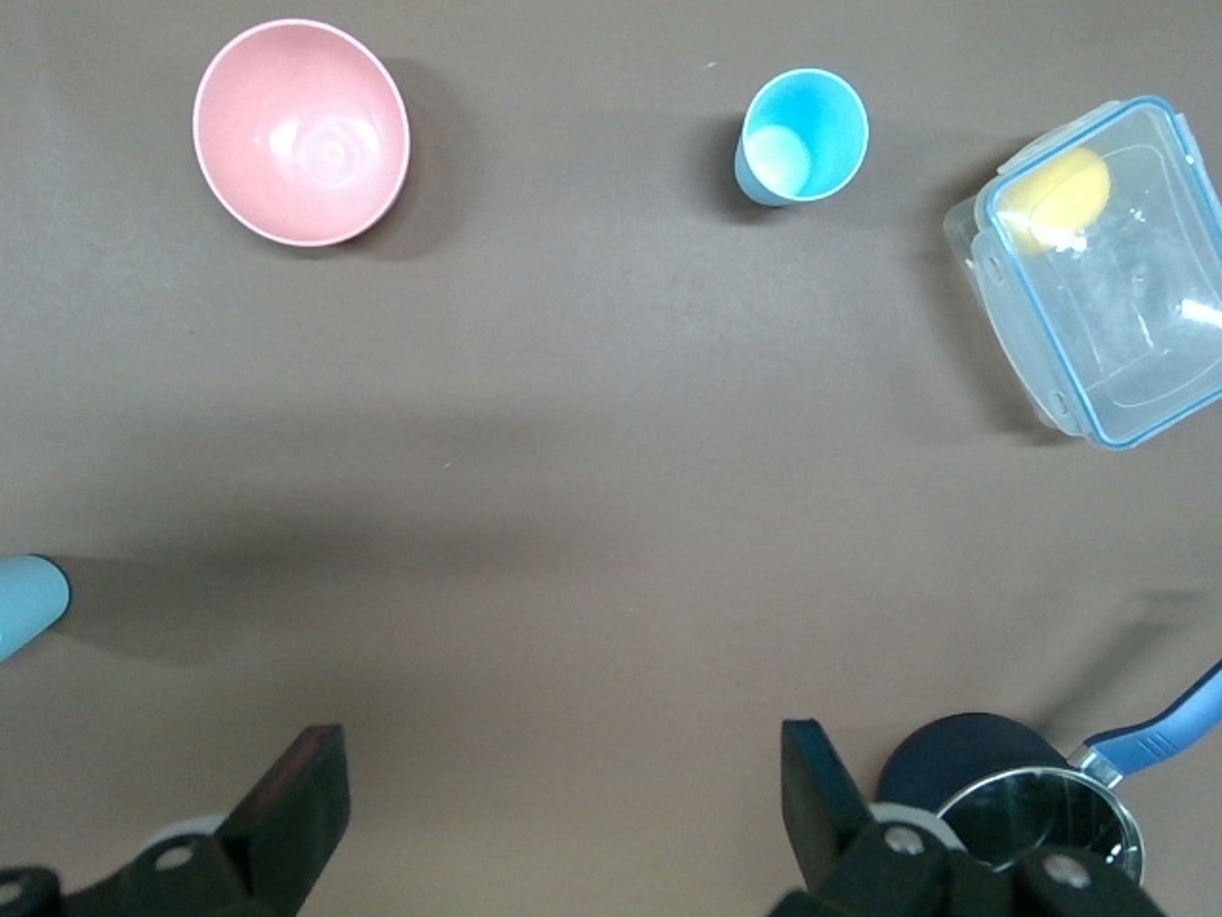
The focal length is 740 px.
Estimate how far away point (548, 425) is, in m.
0.547
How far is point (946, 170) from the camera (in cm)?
52.4
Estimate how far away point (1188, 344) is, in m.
0.489
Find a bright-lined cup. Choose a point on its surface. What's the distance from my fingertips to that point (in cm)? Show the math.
Where the fingertips would meet: pixel (566, 730), depth ≈ 16.4 cm
Bright-lined cup: pixel (804, 142), depth ≈ 51.1 cm
Ahead = object depth - fingertip depth = 51.1 - 16.4 = 34.7 cm
Right of the fingertips ≈ 14.2 cm
Down from the fingertips ≈ -28.1 cm
Distance = √(ahead² + right² + down²) = √(34.7² + 14.2² + (-28.1)²) = 46.9 cm
